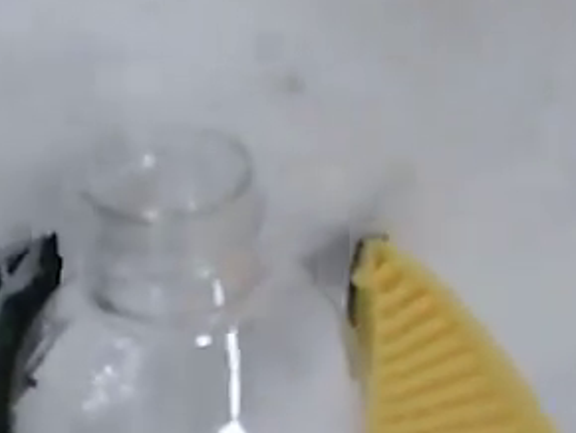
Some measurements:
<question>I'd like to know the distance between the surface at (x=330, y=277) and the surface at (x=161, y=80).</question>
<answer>0.041 m</answer>
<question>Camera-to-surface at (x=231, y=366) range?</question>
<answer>0.132 m</answer>
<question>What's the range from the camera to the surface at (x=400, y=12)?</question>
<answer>0.116 m</answer>
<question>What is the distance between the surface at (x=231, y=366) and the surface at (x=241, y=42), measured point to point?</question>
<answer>0.047 m</answer>
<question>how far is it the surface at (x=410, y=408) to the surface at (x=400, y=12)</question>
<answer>0.051 m</answer>
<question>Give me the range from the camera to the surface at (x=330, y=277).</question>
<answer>0.138 m</answer>
